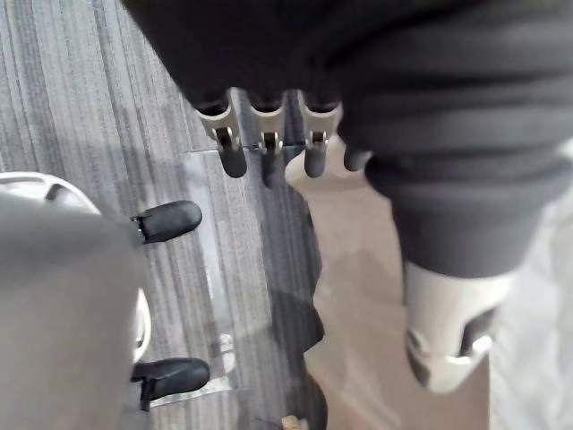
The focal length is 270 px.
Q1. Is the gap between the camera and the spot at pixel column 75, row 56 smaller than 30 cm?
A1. no

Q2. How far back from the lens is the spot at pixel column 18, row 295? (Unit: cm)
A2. around 13.7 cm

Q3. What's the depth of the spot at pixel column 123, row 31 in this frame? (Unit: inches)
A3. around 20.5 in

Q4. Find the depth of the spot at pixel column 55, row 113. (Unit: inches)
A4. around 19.0 in

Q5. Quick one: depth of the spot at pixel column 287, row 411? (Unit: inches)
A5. around 26.3 in

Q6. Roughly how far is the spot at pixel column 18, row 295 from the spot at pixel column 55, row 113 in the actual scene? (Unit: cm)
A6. around 51.0 cm

